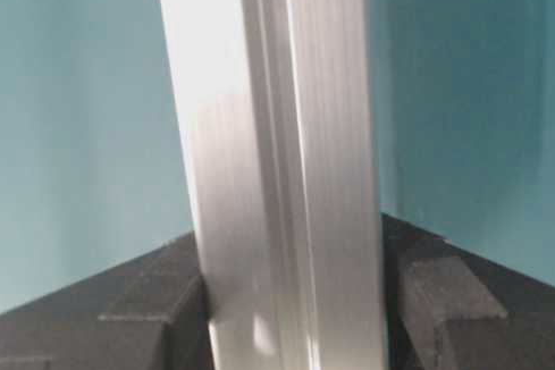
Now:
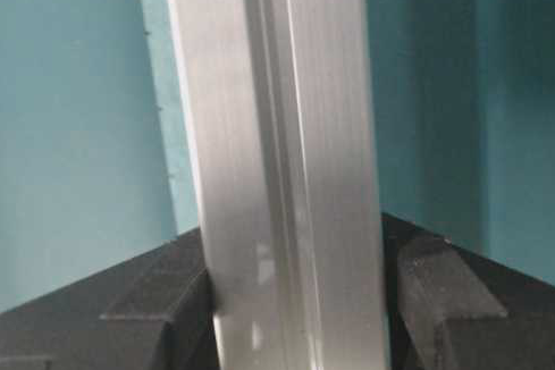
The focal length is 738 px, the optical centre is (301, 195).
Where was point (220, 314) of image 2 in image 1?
moved
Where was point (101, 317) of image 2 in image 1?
on the gripper
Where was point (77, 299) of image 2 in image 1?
on the gripper
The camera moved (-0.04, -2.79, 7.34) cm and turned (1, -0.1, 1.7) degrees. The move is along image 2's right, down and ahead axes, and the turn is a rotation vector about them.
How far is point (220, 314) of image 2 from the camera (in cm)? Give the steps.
Match in image 1: it moved, so can't triangulate
Estimated depth: about 11.7 cm
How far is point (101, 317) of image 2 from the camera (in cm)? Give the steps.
Match in image 1: it moves with the camera, so can't triangulate
Estimated depth: about 9.1 cm
